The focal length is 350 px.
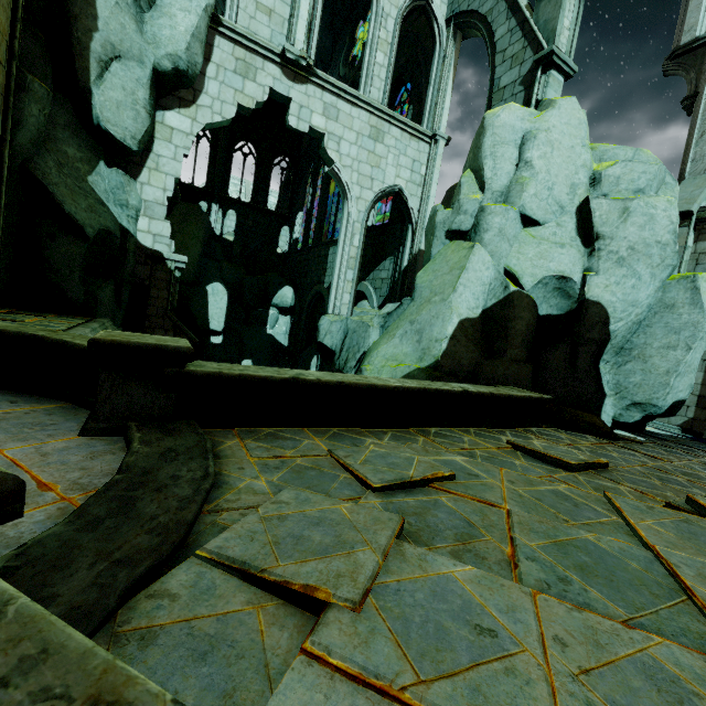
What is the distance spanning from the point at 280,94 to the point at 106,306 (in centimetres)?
811

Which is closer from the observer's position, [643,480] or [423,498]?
[423,498]

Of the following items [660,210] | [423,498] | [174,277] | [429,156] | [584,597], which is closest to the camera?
[584,597]

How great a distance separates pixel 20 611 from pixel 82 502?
2.08m

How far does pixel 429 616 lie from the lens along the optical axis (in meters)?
1.82

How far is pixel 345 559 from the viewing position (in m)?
2.13

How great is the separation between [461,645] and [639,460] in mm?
6567

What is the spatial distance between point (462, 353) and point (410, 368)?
123cm

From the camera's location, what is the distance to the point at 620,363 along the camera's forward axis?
8680 millimetres

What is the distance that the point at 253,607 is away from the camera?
177 cm

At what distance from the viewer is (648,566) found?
8.87ft

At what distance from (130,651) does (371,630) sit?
1030 mm

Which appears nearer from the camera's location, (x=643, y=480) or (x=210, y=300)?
(x=643, y=480)

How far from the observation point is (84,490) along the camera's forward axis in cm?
265

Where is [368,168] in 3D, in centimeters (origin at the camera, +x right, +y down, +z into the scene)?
(56, -652, 1246)

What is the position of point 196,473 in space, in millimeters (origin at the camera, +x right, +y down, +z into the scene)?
(-1297, 1004, 2934)

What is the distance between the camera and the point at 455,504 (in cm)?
331

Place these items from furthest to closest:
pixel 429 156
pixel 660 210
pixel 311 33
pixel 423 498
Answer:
pixel 429 156 > pixel 311 33 > pixel 660 210 > pixel 423 498

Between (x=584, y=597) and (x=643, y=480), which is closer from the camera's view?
(x=584, y=597)

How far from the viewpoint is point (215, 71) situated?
32.2 feet

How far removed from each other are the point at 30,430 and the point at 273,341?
2039 centimetres

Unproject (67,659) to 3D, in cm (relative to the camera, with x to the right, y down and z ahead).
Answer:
(-60, 64, 74)

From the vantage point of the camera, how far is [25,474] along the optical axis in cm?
273
